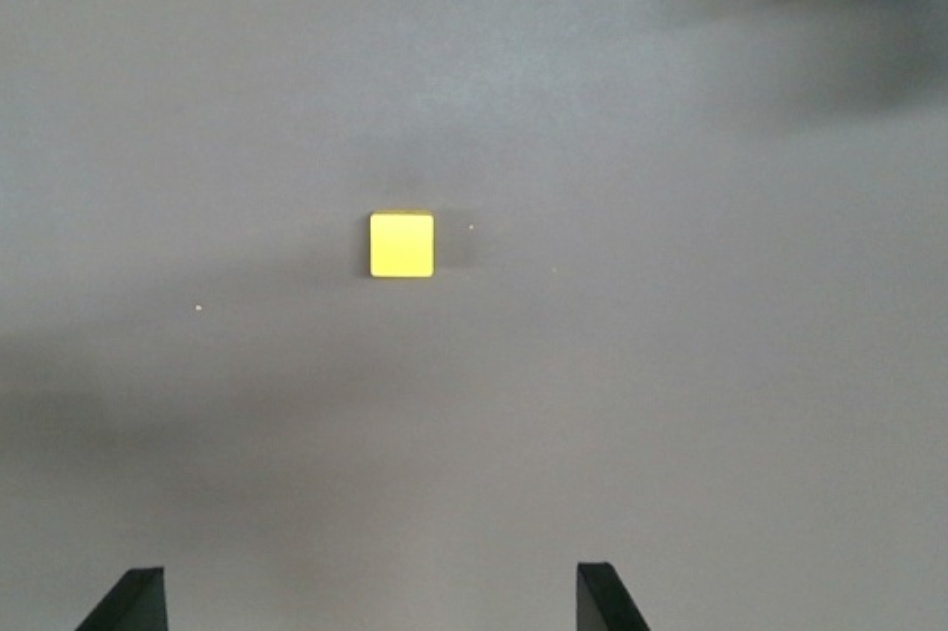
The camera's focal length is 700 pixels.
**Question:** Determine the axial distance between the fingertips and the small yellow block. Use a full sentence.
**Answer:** The forward offset of the small yellow block from the gripper's fingertips along the approach axis is 397 mm.

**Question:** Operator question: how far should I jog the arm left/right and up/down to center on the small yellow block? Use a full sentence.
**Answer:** Centering the claw on the small yellow block means moving it 1 mm right and 87 mm up.

